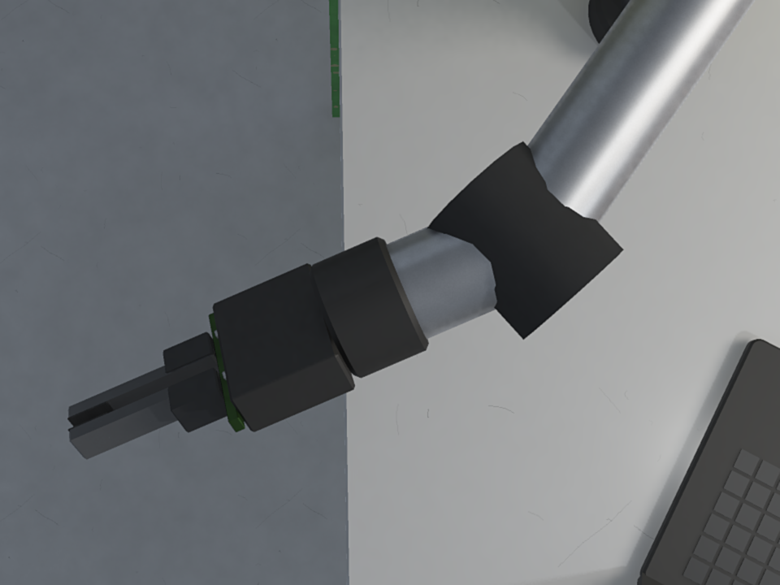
Question: How far is the point at (687, 509) from where the picture was taken? No need to be exact.
Answer: It's about 93 centimetres away.

Question: Say the depth of the point at (525, 136). No need to be exact.
Answer: 98 centimetres or so.

Question: How far does the point at (721, 424) lie from the point of view of this shot? No need to be exact.
Answer: I'd estimate 94 centimetres.

Question: 400 centimetres — is the point at (61, 498) closer than that to the camera?
Answer: Yes

Question: What depth does the camera see the point at (159, 353) at? No need to be exact.
Answer: The point at (159, 353) sits about 170 centimetres away.

Question: How far is the point at (687, 509) away from the point at (171, 366)? No need to be exact.
Answer: It's about 47 centimetres.

Question: The point at (255, 292) is how far from the camera? No need to be exact.
Answer: That's 67 centimetres.

Question: Does the point at (171, 366) sit beyond the 100 centimetres mark from the camera?
Answer: No

